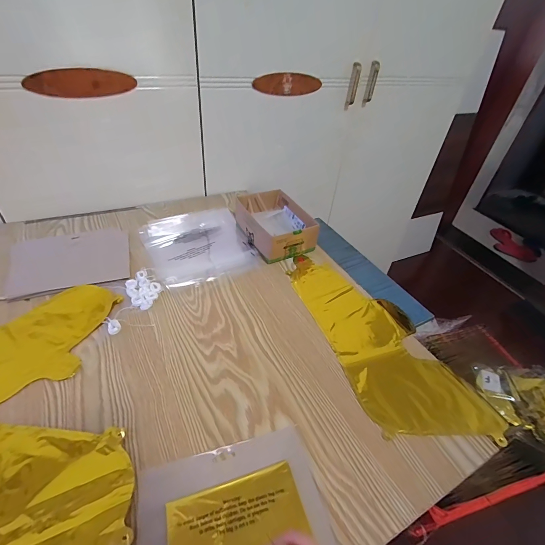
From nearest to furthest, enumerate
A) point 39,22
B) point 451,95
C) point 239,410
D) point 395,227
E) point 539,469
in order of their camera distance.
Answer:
1. point 239,410
2. point 39,22
3. point 539,469
4. point 451,95
5. point 395,227

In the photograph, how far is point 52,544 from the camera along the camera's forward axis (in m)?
0.335

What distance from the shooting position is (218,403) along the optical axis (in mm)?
428

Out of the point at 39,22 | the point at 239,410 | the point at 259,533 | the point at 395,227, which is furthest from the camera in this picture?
the point at 395,227

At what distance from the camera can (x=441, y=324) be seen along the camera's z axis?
98.4 cm

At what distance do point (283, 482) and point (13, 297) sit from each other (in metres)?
0.530

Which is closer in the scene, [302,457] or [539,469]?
[302,457]

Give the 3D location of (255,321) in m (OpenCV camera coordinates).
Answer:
(-0.030, 0.087, 0.546)

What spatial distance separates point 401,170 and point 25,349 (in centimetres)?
132.1

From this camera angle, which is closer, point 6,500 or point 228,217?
point 6,500

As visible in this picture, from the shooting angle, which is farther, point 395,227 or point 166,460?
point 395,227

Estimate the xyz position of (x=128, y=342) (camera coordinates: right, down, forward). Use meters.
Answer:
(-0.228, 0.111, 0.491)

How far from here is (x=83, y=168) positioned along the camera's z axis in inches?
27.28

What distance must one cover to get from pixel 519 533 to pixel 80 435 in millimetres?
1762

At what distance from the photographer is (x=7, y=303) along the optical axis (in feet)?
1.723

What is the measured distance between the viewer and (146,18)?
59.3 centimetres

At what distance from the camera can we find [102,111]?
645 mm

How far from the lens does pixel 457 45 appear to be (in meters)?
0.950

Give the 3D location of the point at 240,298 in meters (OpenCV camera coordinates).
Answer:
(-0.061, 0.049, 0.584)

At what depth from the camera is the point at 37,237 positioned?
66.3 centimetres

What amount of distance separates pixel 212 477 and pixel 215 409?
0.263ft

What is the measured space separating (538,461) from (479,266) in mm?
1832

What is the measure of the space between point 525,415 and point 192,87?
3.535 ft
